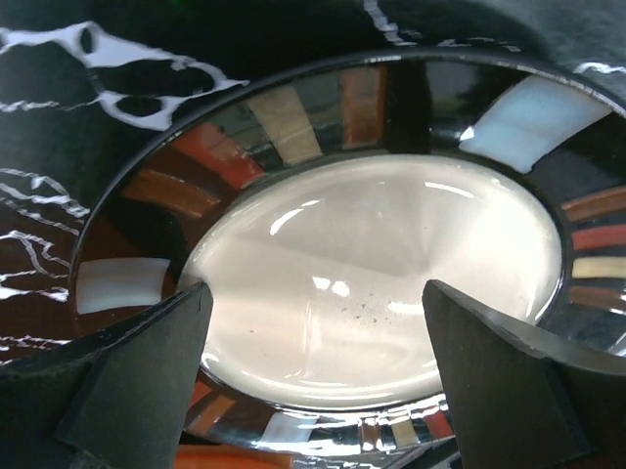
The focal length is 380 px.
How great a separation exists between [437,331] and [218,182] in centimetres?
9.0

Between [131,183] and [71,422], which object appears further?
[131,183]

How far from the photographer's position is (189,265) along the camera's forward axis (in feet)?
0.476

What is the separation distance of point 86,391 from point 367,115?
0.311 ft

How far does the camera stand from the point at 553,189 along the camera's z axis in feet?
0.422

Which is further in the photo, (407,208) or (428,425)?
(428,425)

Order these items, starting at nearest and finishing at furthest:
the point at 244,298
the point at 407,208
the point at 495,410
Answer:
1. the point at 495,410
2. the point at 407,208
3. the point at 244,298

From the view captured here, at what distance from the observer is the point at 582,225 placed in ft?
0.457

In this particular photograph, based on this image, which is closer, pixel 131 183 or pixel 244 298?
pixel 131 183

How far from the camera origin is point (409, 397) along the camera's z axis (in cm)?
21.2

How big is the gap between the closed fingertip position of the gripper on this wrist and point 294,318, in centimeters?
2.9

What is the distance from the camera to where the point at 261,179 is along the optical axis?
0.409 ft

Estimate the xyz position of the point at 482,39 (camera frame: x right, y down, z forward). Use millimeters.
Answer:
(47, -57, 107)

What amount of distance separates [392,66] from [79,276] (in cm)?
12.8

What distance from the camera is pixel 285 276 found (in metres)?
0.155

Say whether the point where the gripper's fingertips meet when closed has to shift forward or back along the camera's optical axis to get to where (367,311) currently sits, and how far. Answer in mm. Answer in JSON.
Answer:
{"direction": "forward", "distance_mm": 24}

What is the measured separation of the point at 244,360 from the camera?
0.184 m

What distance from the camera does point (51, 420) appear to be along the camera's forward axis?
63mm

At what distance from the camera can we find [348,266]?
0.155 m

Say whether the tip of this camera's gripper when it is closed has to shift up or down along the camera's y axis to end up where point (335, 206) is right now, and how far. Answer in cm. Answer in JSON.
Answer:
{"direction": "up", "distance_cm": 3.1}

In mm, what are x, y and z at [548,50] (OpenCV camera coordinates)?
(68, -55, 111)

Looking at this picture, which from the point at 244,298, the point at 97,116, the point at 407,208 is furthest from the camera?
the point at 244,298

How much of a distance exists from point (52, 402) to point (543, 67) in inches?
5.74

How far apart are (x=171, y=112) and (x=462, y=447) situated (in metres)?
0.130

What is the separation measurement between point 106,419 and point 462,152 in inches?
4.60

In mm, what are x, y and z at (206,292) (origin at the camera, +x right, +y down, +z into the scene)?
(-42, 20, 144)

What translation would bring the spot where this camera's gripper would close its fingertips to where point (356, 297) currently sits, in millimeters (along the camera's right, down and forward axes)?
(19, 6, 18)
